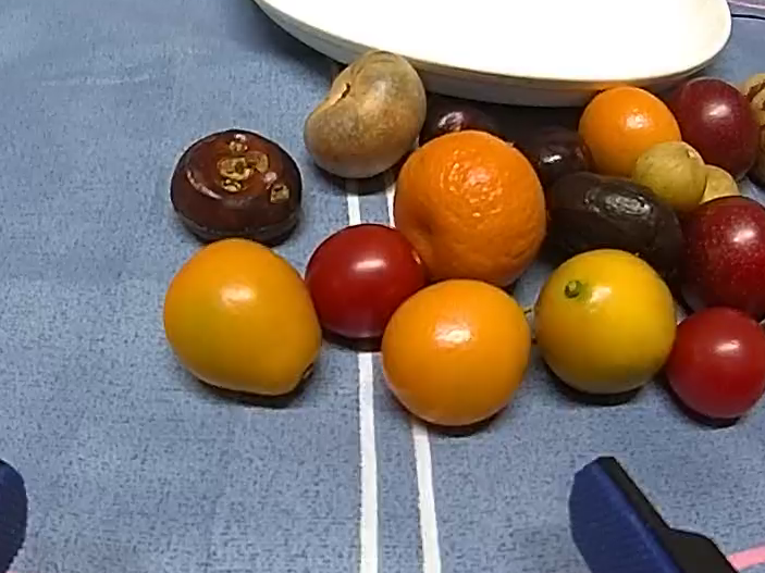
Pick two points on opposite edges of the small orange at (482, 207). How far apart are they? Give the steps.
Actual size ≈ 4.2 cm
Edge pixels: (395, 200), (545, 213)
Size in the image = √((545 − 395)² + (213 − 200)²) = 151 px
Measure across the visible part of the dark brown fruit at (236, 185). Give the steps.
Actual size ≈ 4.0 cm
Edge pixels: (171, 183), (300, 188)
Size in the image = √((300 − 171)² + (188 − 183)²) = 129 px
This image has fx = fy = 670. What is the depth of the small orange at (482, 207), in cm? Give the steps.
Depth = focal length × actual size / size in the image = 670 × 4.2 / 151 = 18.6 cm
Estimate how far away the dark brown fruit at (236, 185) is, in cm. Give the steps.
Depth = focal length × actual size / size in the image = 670 × 4.0 / 129 = 20.8 cm
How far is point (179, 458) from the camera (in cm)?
16.0
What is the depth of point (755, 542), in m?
0.128
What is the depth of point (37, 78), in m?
0.285
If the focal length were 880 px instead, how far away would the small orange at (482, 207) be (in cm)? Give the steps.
Depth = focal length × actual size / size in the image = 880 × 4.2 / 151 = 24.5 cm
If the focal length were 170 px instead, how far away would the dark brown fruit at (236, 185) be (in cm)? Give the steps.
Depth = focal length × actual size / size in the image = 170 × 4.0 / 129 = 5.3 cm
